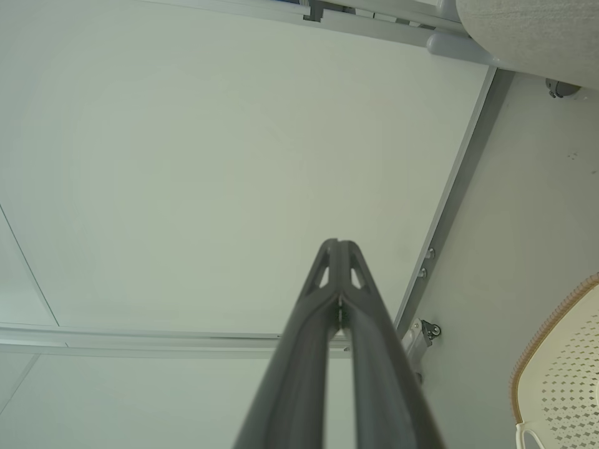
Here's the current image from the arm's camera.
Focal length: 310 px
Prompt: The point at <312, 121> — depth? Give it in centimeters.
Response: 70.9 centimeters

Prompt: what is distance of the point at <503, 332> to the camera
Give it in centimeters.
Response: 64.6 centimeters

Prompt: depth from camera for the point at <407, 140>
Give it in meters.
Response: 0.723 meters

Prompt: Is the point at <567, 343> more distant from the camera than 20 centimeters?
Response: yes

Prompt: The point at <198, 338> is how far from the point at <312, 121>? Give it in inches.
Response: 31.8 inches

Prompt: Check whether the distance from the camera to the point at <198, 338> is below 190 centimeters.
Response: yes

